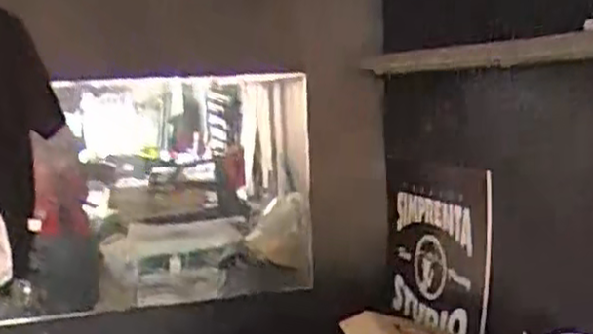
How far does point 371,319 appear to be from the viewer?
1604 mm

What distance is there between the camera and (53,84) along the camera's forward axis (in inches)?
72.29

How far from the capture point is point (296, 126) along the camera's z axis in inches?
107.85

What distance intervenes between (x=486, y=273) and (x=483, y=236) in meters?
0.09

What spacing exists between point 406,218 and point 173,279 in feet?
2.79

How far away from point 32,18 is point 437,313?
1256 mm

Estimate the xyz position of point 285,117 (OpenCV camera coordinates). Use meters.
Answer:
(-0.042, -0.188, 2.832)

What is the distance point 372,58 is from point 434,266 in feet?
1.68

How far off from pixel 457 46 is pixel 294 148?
1.53 m

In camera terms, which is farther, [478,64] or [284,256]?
[284,256]

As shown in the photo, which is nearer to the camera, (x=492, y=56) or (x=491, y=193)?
(x=492, y=56)

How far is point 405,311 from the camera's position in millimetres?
1915

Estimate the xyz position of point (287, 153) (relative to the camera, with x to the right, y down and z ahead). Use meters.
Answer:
(-0.036, -0.053, 2.950)

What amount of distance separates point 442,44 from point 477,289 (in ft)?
2.13

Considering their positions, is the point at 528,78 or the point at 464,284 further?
the point at 464,284

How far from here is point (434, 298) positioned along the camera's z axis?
1789mm

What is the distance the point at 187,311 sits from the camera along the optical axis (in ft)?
6.63

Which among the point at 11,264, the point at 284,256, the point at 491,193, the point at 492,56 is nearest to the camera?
the point at 492,56

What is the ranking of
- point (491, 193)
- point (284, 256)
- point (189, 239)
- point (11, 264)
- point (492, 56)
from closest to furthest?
point (492, 56), point (491, 193), point (11, 264), point (284, 256), point (189, 239)

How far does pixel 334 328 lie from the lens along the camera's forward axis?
1740 millimetres

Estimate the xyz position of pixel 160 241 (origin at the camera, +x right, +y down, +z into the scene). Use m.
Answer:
(-0.517, 0.282, 2.848)

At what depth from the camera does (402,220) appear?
1.92m

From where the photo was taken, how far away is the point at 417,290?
1.85 m
